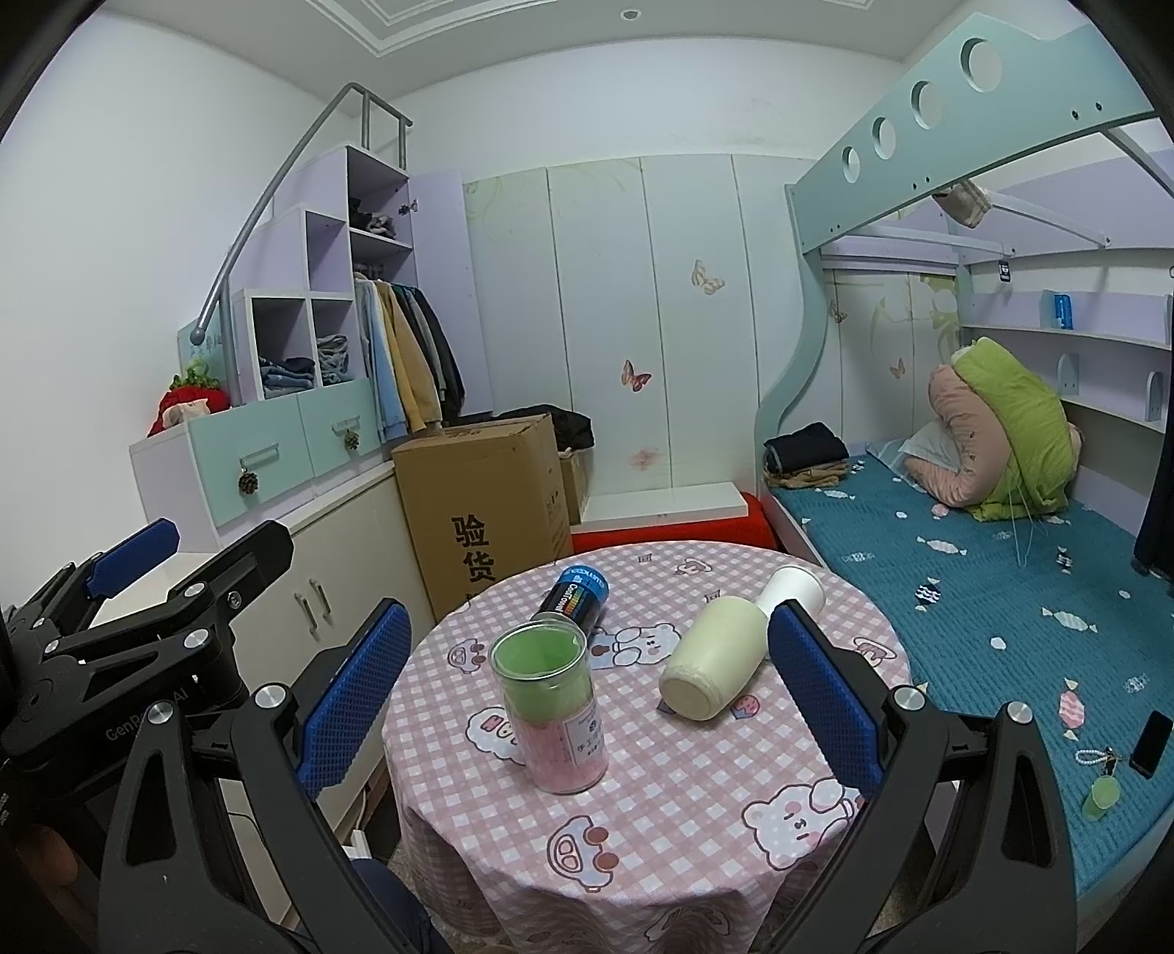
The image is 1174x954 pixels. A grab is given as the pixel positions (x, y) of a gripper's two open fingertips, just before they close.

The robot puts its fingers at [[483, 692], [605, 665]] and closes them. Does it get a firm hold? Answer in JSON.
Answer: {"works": true}

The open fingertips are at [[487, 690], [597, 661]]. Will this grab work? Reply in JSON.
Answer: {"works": true}

